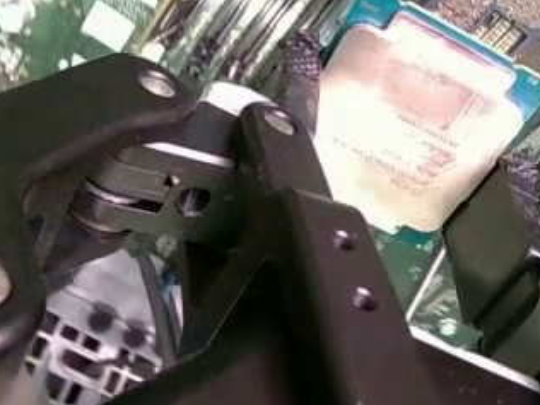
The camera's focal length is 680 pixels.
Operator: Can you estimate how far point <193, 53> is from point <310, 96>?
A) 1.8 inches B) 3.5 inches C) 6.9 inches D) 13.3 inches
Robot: B)
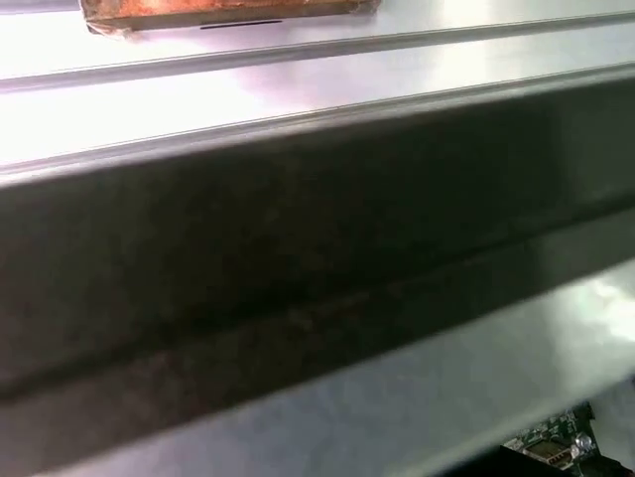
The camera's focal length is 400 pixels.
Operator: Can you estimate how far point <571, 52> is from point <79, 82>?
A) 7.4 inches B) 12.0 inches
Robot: B)
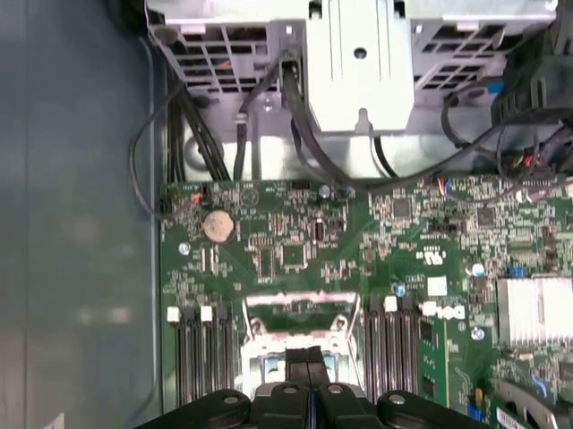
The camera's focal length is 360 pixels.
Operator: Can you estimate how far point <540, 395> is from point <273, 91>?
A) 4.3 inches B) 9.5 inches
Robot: B)
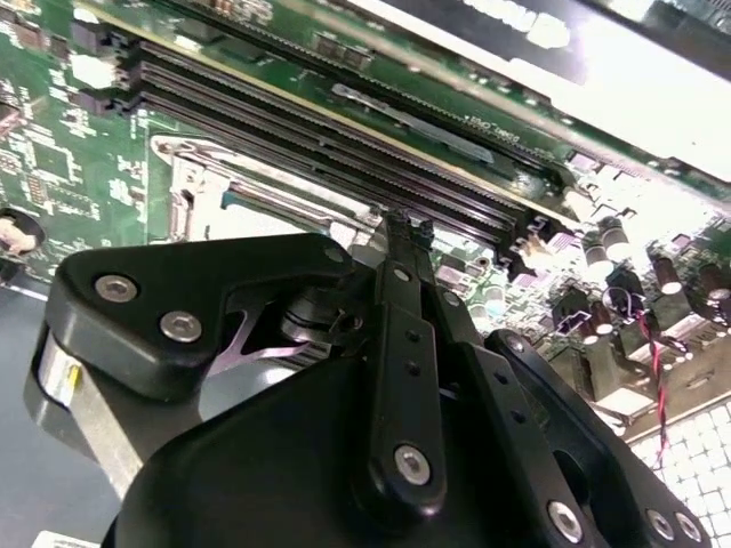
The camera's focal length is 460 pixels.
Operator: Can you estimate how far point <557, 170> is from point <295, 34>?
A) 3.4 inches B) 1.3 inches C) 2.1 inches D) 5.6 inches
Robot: A)
